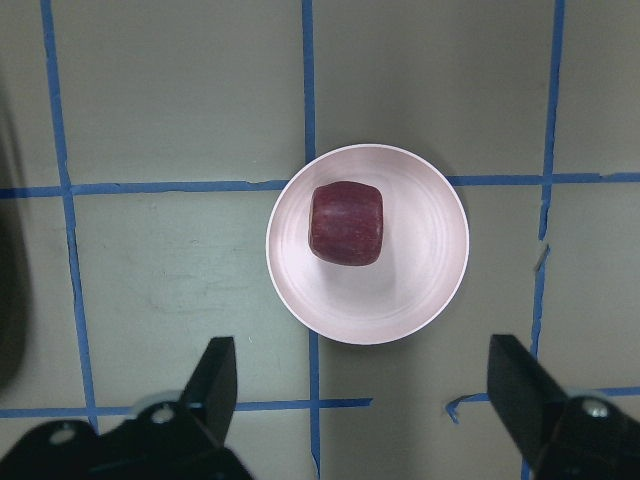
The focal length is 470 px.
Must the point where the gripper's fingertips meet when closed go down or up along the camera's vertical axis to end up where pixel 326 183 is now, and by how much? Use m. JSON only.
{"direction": "up", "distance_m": 0.092}

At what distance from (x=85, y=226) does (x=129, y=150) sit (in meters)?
0.09

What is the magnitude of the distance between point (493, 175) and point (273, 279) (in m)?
0.24

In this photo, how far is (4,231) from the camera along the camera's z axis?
45.9 centimetres

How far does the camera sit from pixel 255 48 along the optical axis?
43.8 cm

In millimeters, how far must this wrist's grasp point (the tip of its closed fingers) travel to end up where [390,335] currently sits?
320

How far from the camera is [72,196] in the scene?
456mm

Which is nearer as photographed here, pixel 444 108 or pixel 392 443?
pixel 444 108

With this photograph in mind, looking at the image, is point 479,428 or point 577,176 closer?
point 577,176

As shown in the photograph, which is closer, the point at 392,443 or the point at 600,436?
the point at 600,436

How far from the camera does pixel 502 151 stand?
46.5 centimetres

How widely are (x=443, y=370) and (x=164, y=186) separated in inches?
13.69

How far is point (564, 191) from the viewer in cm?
47.5

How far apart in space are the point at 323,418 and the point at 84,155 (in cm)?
36.4

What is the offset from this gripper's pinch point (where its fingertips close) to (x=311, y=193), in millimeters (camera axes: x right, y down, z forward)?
(-27, -82, 295)

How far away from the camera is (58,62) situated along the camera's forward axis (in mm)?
433

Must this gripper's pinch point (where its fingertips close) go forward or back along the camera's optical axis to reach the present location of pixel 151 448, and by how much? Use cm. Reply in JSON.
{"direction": "back", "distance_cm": 6.9}

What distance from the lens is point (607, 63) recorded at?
45.3 centimetres

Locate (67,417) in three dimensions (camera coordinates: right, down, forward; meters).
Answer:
(-0.278, 0.191, 0.497)

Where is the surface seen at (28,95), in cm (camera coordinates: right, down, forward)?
(-28.1, -13.4, 43.7)

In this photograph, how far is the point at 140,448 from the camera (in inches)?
3.60

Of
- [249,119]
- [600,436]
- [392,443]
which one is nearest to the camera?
[600,436]

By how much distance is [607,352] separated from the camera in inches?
20.04

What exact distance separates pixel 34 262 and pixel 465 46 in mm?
472

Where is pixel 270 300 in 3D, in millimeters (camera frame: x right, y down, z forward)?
(-59, 64, 483)

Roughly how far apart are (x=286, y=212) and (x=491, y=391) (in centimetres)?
32.8

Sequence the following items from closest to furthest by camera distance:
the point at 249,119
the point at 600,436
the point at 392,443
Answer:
the point at 600,436, the point at 249,119, the point at 392,443
